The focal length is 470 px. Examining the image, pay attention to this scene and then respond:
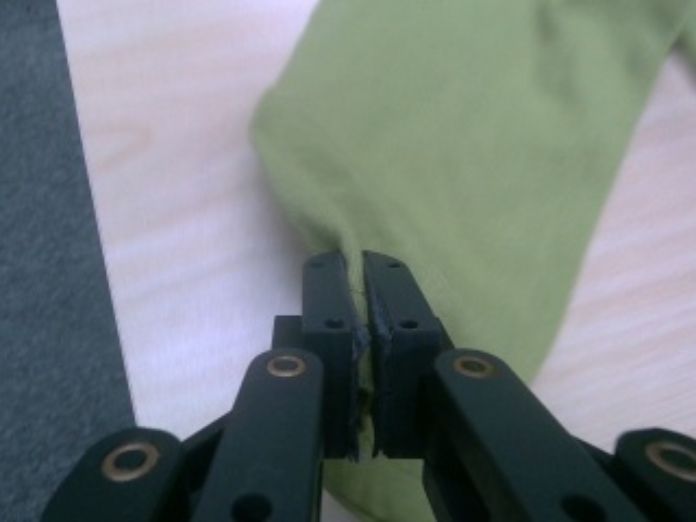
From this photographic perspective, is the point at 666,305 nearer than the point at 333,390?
No

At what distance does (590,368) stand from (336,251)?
0.081 meters

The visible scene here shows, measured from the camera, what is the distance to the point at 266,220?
0.484ft

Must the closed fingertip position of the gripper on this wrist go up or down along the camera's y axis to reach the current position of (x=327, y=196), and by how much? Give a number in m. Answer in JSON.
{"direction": "up", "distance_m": 0.025}

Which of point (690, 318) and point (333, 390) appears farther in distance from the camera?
point (690, 318)

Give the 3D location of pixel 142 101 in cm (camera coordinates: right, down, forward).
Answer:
(-7.3, -5.7, 16.1)

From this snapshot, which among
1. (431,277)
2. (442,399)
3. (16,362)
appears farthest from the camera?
(16,362)

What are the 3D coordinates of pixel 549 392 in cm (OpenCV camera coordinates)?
(5.5, 3.7, 13.6)

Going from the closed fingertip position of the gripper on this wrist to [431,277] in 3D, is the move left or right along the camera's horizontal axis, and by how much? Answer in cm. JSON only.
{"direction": "right", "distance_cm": 2.3}

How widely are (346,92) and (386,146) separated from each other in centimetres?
2.6

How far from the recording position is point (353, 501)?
97mm

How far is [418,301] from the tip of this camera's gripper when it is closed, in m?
0.027

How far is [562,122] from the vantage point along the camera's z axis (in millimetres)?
169

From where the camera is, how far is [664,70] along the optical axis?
18.3 centimetres

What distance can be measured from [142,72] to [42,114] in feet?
3.063

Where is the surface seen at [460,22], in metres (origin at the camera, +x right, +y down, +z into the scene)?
(0.042, -0.090, 0.181)

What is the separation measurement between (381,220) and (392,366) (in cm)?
6.4

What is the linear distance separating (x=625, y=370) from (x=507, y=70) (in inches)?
4.24

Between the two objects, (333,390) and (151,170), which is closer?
(333,390)

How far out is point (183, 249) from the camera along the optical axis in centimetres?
14.2

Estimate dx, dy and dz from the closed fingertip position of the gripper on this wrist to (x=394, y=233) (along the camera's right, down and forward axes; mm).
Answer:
(13, -14, 22)

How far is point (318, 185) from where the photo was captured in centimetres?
13.8

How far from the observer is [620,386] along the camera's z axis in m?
0.139

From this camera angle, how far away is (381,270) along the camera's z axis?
0.333 ft

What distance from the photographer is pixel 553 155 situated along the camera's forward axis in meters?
0.163

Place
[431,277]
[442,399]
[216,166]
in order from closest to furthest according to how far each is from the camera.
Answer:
[442,399], [431,277], [216,166]

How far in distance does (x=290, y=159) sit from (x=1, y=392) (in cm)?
81.1
